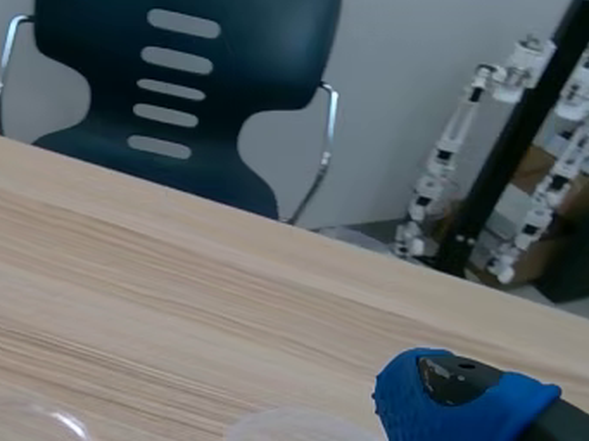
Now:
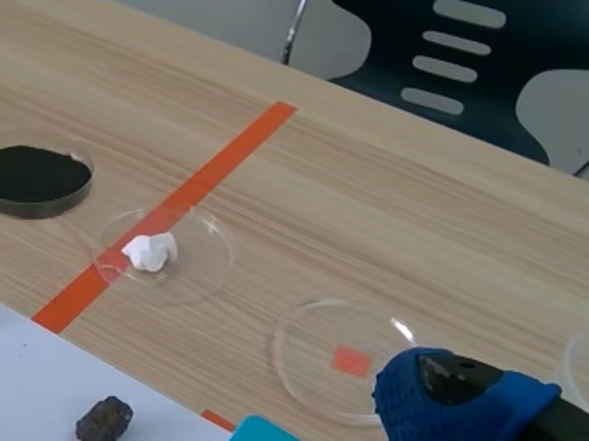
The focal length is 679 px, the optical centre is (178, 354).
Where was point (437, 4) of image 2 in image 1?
[145, 52]
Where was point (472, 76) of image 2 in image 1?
[193, 121]
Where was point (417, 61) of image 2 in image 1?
[137, 108]
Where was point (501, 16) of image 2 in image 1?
[207, 62]
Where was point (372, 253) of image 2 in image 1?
[42, 334]
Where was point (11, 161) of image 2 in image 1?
out of view
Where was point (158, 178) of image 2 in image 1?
out of view
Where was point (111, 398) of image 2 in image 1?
out of view
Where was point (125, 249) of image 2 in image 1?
out of view
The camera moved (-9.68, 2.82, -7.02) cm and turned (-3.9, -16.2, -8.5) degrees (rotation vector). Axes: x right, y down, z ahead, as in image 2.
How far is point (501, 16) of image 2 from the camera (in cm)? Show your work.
Match in image 1: (207, 62)
Lens distortion: too large to triangulate
Depth by eye ≈ 104.7 cm
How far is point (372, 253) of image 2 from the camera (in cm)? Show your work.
Match in image 1: (42, 334)
Lens distortion: small
Without the rotation = (42, 334) rotated by (3.9, 16.2, 8.5) degrees = (243, 283)
Shift in x = 243 - 372 = -129 px
Pixels from centre = 243 - 178 = 65 px
Depth = (focal length · move right - pixels from centre · move ahead) / shift = (679 · (-9.68) - 65 · (-7.02)) / (-129) = (-6572.72 - (-456.3)) / (-129) = -6116.42 / (-129) = 47.4 cm
